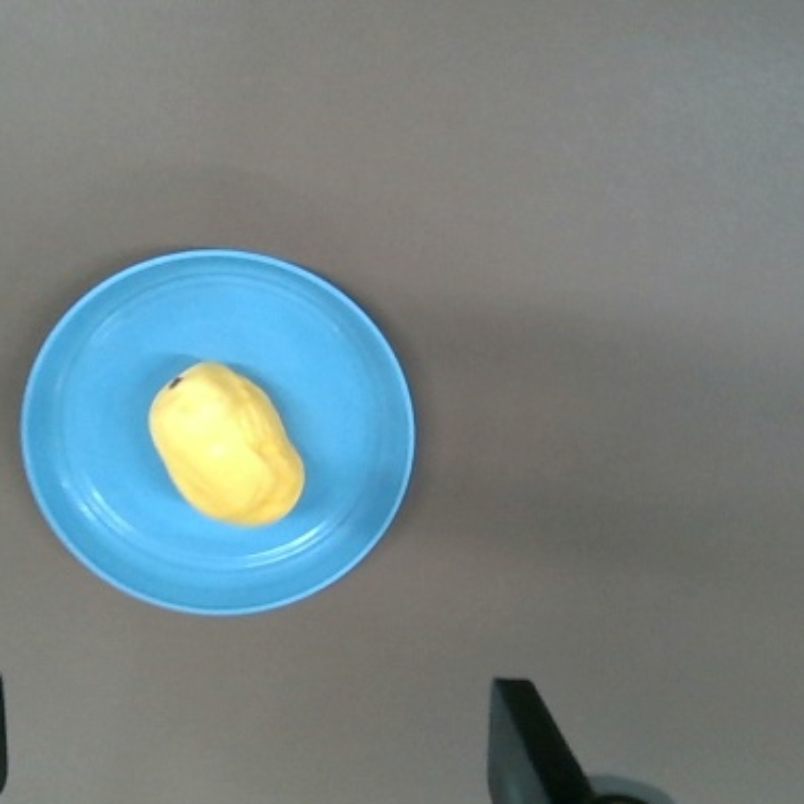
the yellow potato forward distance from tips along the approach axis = 8.8 inches
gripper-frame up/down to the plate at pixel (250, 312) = up 2.8 inches
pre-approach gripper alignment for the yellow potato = left 1.2 inches and up 0.7 inches
